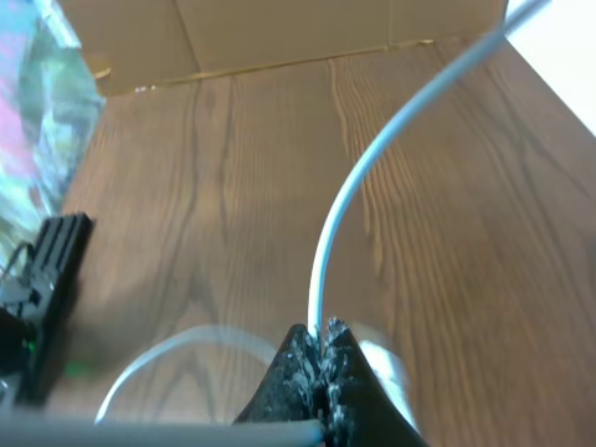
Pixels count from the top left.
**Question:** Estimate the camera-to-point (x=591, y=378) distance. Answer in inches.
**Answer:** about 14.3 in

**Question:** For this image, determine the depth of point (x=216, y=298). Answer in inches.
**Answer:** about 19.0 in

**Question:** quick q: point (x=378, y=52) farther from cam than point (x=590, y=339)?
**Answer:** yep

